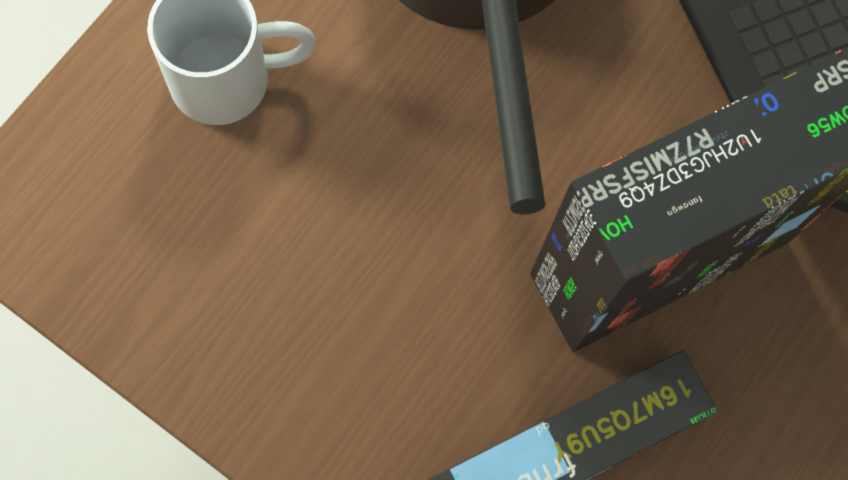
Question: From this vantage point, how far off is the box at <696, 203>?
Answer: About 29.3 inches

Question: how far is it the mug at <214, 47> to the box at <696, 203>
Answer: About 15.7 inches

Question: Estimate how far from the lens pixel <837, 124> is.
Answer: About 29.9 inches

